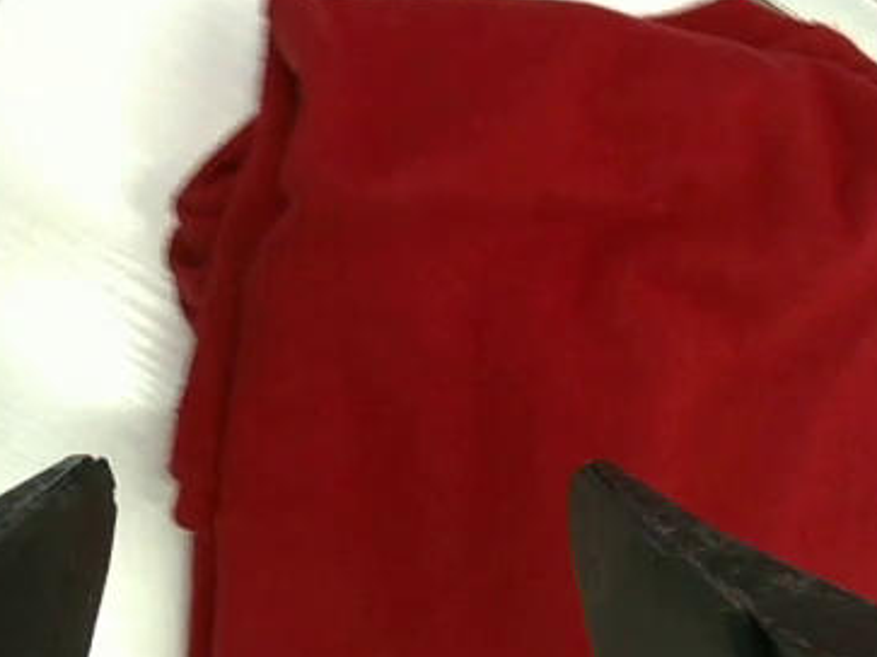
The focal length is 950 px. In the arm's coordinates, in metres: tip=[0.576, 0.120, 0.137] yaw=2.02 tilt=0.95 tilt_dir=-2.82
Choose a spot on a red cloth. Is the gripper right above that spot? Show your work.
Red cloth: pixel (508, 242)
Going straight down, the gripper lands at: (294, 454)
Error right in the picture ~ 0.050 m
Error up in the picture ~ 0.051 m
Picture right, in the arm's axes = (cos(yaw), sin(yaw)) = (cos(2.02), sin(2.02)) = (-0.434, 0.901)
Picture up, in the arm's axes = (-sin(yaw), cos(yaw)) = (-0.901, -0.434)
Move = error right * picture right + error up * picture up = 0.050 * (-0.434, 0.901) + 0.051 * (-0.901, -0.434) = (-0.068, 0.023) m
Goal = tip + move = (0.576, 0.120) + (-0.068, 0.023) = (0.508, 0.143) m
Length of the move = sqrt((-0.068)**2 + 0.023**2) = 0.072 m
Lined up (within 0.02 m)? 0.072 >= 0.02, so no
